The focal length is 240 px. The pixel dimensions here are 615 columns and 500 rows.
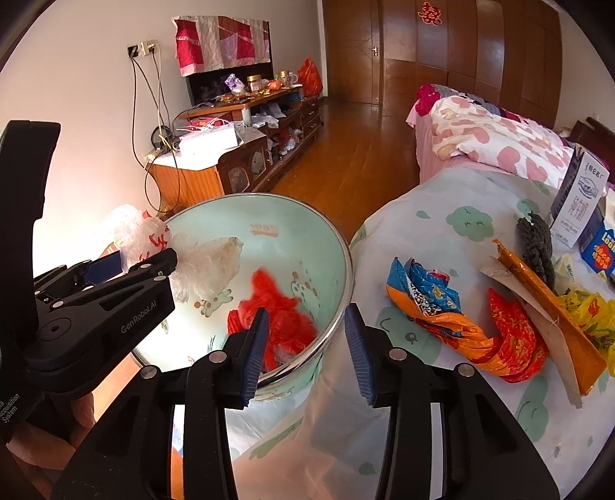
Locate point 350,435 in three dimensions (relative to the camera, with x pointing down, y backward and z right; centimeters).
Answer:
(9.1, -9.1, 2.3)

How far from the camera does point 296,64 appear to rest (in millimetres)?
2205

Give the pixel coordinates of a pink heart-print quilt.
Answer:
(496, 142)

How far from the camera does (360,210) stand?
3.959ft

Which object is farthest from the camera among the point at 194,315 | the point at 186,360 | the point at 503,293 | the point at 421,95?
the point at 421,95

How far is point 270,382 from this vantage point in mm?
125

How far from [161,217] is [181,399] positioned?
1.369m

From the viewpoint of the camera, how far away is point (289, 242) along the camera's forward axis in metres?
0.289

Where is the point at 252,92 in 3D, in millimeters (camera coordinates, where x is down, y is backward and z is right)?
(-929, -1136, -300)

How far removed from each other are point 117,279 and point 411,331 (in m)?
0.170

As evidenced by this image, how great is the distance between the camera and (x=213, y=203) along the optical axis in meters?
0.263

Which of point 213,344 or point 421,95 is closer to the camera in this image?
point 213,344

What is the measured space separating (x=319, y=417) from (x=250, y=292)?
0.285m

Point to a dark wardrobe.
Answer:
(481,50)

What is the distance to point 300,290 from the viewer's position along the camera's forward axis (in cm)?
34.1

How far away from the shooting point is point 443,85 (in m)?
2.063

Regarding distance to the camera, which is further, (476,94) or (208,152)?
(476,94)

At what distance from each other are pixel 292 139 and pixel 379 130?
1.191 metres

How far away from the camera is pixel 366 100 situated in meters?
3.060
